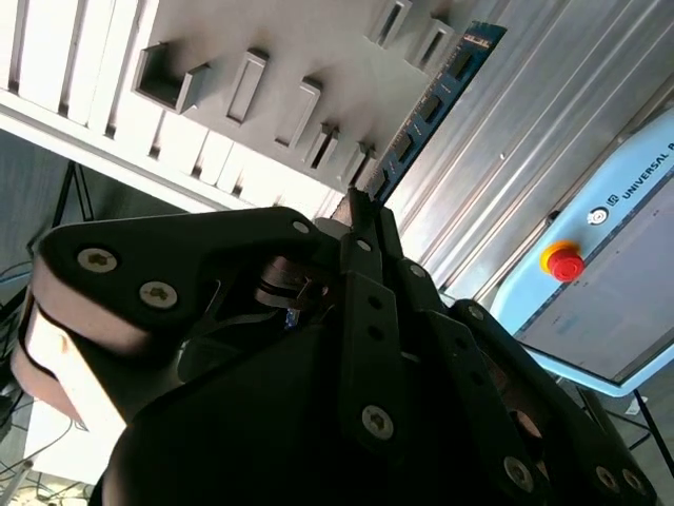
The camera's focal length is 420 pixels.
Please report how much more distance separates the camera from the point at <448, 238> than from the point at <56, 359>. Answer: about 34.2 cm
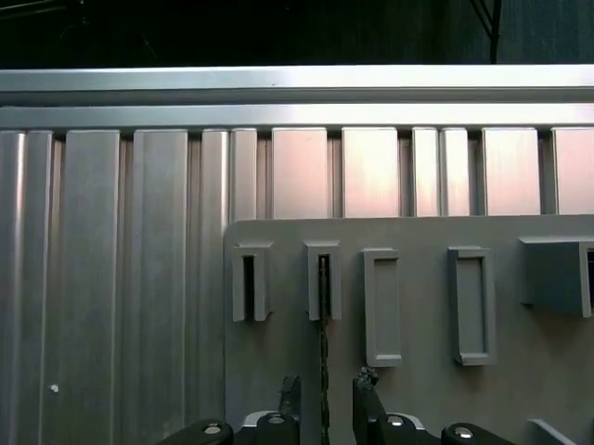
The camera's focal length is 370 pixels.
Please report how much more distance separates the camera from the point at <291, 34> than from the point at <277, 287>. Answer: about 86.0 cm
